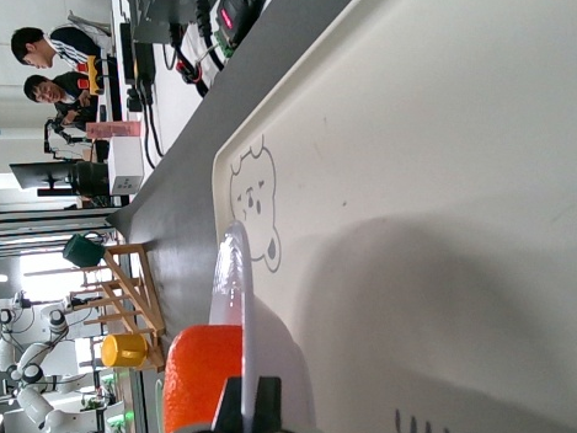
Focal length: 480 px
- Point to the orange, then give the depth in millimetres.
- x=199, y=378, 191 mm
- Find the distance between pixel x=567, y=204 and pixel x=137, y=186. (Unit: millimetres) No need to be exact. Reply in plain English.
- The actual distance between pixel x=567, y=204 and pixel x=137, y=186 is close to 1089 mm.
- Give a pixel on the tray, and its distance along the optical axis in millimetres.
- x=469, y=229, 171 mm
